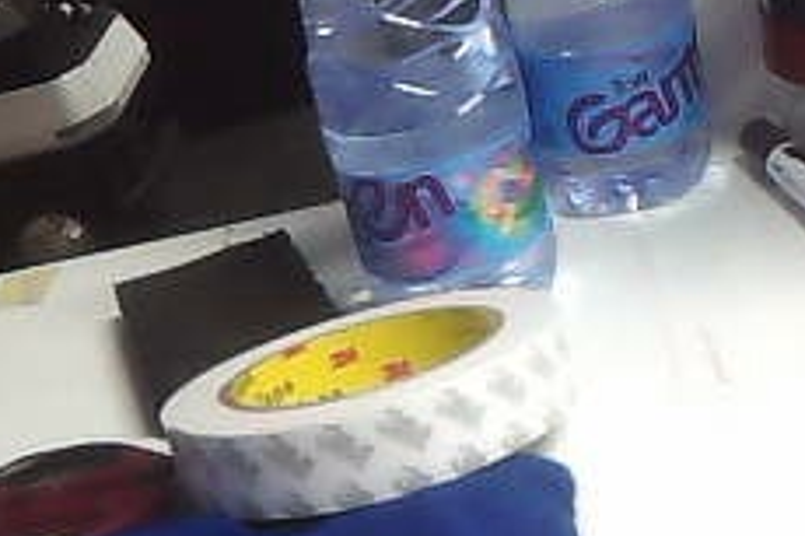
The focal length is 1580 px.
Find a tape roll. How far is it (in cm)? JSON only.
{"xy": [372, 404], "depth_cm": 40.3}
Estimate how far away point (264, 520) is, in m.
0.410
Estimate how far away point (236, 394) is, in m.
0.440
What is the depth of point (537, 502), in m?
0.390
